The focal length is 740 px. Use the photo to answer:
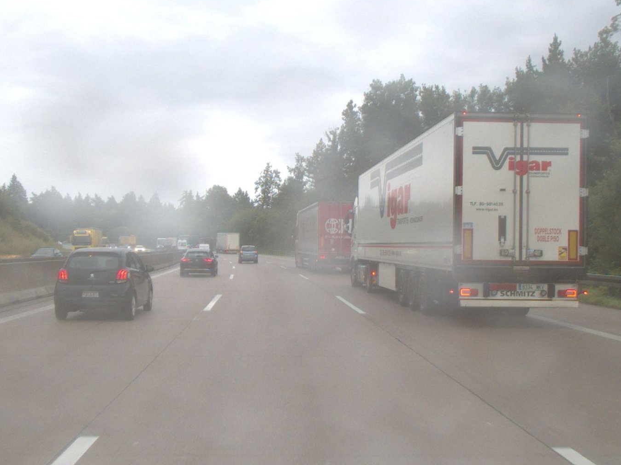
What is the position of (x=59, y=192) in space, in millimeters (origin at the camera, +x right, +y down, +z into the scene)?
(-4586, -699, 13459)

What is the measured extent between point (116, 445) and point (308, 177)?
35917 mm

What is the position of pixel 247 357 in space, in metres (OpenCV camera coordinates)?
(-0.88, 1.67, 10.40)

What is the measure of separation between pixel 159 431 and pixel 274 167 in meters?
35.3

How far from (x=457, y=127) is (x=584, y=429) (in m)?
8.06

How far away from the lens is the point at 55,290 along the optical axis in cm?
1328

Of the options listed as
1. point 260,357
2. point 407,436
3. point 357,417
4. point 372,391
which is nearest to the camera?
point 407,436

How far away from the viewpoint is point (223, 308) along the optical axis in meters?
18.7

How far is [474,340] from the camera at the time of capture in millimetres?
13455

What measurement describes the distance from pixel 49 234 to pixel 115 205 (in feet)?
4.25

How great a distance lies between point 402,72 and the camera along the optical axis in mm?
13658

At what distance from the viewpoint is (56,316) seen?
13333 millimetres

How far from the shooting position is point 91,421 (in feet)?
21.3

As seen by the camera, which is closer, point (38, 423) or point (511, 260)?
point (38, 423)

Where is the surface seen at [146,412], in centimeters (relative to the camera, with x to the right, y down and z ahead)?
(-152, 160, 685)

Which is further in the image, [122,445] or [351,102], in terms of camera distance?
[351,102]

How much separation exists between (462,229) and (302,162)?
92.1ft

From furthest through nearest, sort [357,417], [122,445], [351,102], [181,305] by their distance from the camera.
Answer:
[351,102] → [181,305] → [357,417] → [122,445]

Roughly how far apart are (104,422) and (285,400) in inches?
72.7

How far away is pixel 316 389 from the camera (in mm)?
8126

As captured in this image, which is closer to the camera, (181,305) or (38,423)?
(38,423)

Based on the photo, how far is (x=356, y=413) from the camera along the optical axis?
22.9ft

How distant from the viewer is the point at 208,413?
692cm
